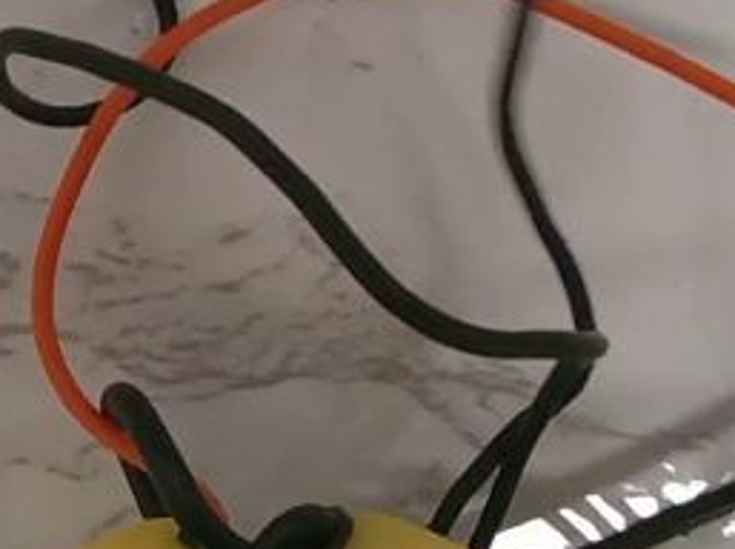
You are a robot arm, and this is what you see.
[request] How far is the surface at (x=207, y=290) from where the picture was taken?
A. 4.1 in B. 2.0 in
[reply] A.
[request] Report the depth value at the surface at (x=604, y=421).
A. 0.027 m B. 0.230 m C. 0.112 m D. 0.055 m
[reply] C.
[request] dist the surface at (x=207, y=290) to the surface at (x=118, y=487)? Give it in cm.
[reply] 2.1 cm.
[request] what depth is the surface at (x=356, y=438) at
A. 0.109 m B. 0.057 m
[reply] A.
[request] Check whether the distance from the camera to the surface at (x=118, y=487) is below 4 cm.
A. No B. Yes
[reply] A.
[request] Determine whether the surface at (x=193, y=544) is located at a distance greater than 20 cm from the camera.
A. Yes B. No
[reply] B.
